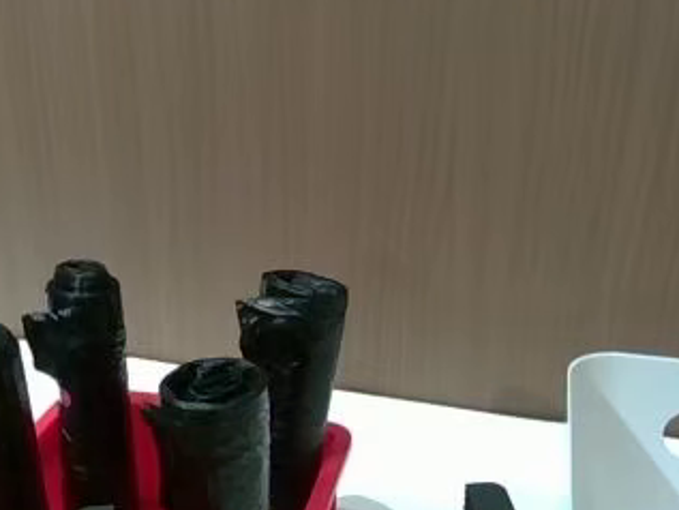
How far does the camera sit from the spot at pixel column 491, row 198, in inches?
about 22.7 in
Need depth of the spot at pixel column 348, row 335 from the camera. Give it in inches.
about 25.3 in
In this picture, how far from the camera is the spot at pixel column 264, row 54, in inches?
about 22.9 in
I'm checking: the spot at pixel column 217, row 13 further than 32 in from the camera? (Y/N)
N
